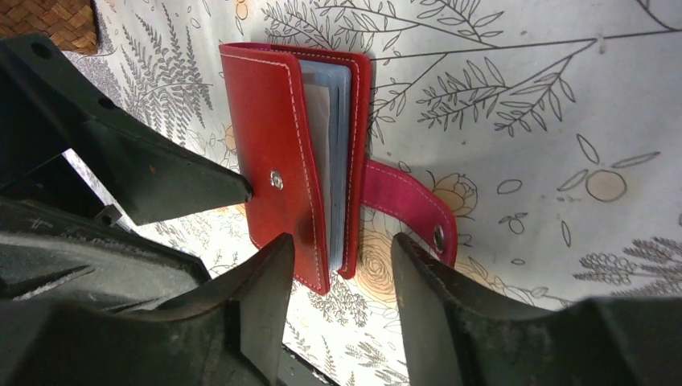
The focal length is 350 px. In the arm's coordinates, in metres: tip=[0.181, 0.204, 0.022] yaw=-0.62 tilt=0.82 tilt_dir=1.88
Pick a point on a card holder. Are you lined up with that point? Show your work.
Card holder: pixel (261, 67)
Going straight down, the gripper lands at: (355, 231)
Error right in the image ~ -0.023 m
Error up in the image ~ 0.070 m
Image right, in the arm's axes = (cos(yaw), sin(yaw)) = (cos(-0.62), sin(-0.62)) = (0.814, -0.581)
Image up, in the arm's axes = (-sin(yaw), cos(yaw)) = (0.581, 0.814)
Move = error right * image right + error up * image up = -0.023 * (0.814, -0.581) + 0.070 * (0.581, 0.814) = (0.022, 0.070) m
Goal = tip + move = (0.181, 0.204) + (0.022, 0.070) = (0.203, 0.274) m
Distance to move = sqrt(0.022**2 + 0.070**2) = 0.073 m
Lined up (within 0.02 m)? 0.073 >= 0.02, so no
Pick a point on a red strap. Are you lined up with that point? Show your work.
Red strap: pixel (394, 193)
Going straight down, the gripper lands at: (355, 231)
Error right in the image ~ 0.015 m
Error up in the image ~ 0.020 m
Image right, in the arm's axes = (cos(yaw), sin(yaw)) = (cos(-0.62), sin(-0.62)) = (0.814, -0.581)
Image up, in the arm's axes = (-sin(yaw), cos(yaw)) = (0.581, 0.814)
Move = error right * image right + error up * image up = 0.015 * (0.814, -0.581) + 0.020 * (0.581, 0.814) = (0.024, 0.008) m
Goal = tip + move = (0.181, 0.204) + (0.024, 0.008) = (0.205, 0.212) m
Distance to move = sqrt(0.024**2 + 0.008**2) = 0.025 m
Lined up (within 0.02 m)? 0.025 >= 0.02, so no
